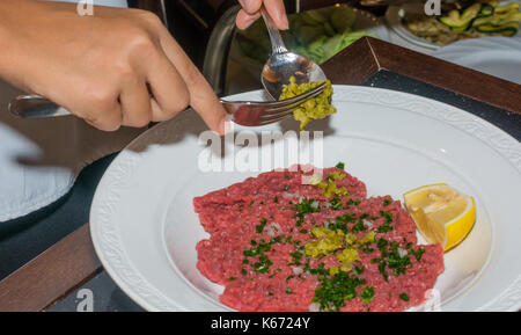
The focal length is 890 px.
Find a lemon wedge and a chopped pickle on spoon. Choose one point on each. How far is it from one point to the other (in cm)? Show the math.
Lemon wedge: at (441, 213), depth: about 59.2 cm
Chopped pickle on spoon: at (310, 104), depth: about 61.6 cm
Gap across the image: about 11.4 cm
Depth gap = 61.6 - 59.2 = 2.4 cm
Straight-line distance = sqrt(gap across the image^2 + depth gap^2) = sqrt(11.4^2 + 2.4^2) = 11.6 cm
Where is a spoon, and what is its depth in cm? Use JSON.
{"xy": [285, 64], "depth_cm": 68.4}
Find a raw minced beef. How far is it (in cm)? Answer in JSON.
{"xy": [288, 230], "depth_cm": 60.2}
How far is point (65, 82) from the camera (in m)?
0.526
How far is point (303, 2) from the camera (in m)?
0.816
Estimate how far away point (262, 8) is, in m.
0.679
